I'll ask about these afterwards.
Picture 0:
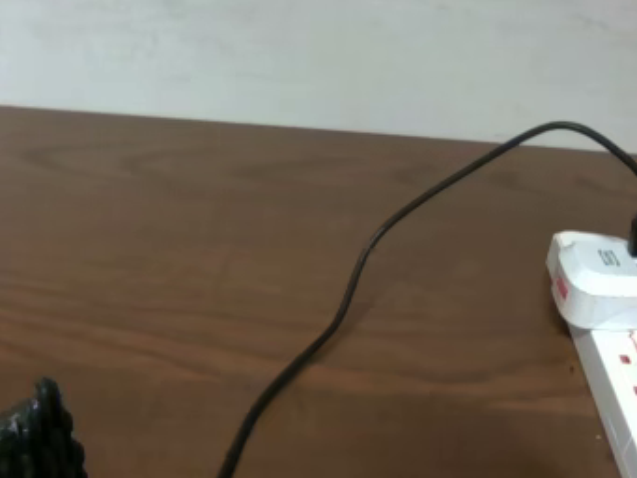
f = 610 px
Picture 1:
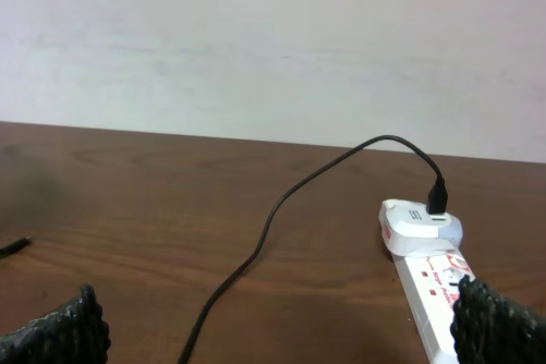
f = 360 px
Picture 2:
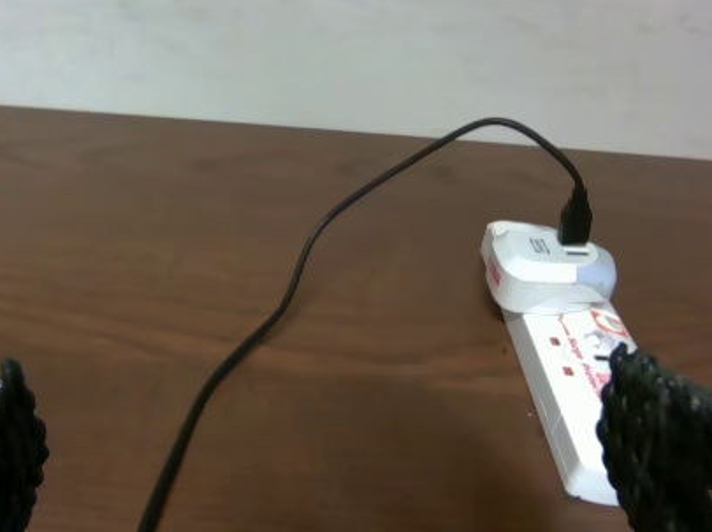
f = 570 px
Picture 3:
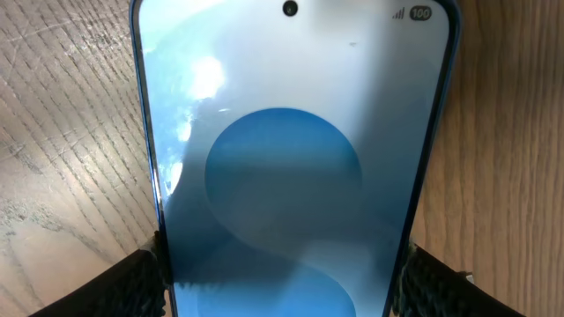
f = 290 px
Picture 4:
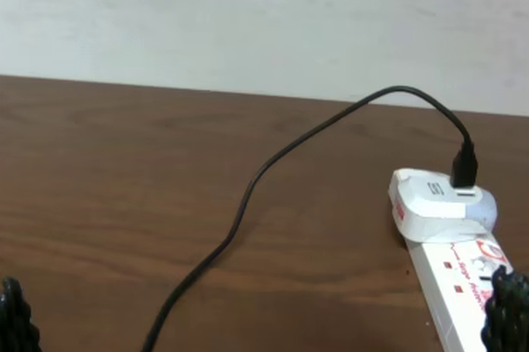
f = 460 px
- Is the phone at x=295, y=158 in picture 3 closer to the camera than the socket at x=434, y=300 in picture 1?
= yes
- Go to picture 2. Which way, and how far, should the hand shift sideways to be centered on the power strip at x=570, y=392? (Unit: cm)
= 13.0 right
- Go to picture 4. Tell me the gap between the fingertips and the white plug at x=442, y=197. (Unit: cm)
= 27.3
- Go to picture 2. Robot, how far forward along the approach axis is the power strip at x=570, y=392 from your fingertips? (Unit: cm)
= 15.2
